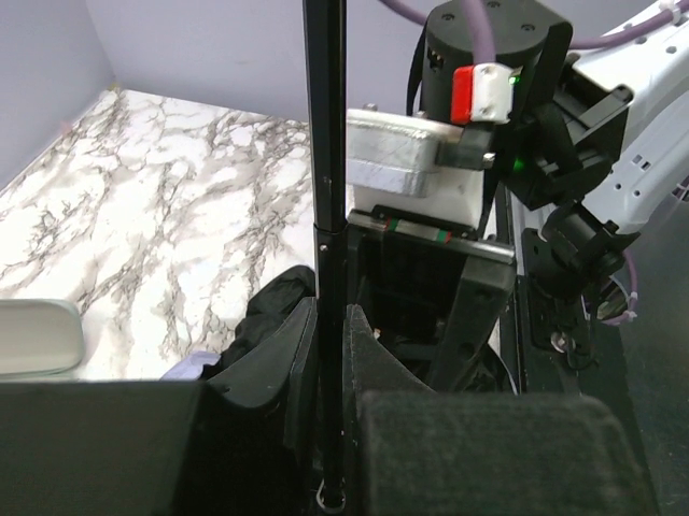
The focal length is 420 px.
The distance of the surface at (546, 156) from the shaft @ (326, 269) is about 8.0 in.
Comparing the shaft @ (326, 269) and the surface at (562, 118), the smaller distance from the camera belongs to the shaft @ (326, 269).
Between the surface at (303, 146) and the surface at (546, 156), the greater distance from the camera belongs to the surface at (303, 146).
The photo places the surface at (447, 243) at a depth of 7.4 in.
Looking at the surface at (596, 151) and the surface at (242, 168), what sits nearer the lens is the surface at (596, 151).
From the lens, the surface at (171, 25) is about 27.6 in away.
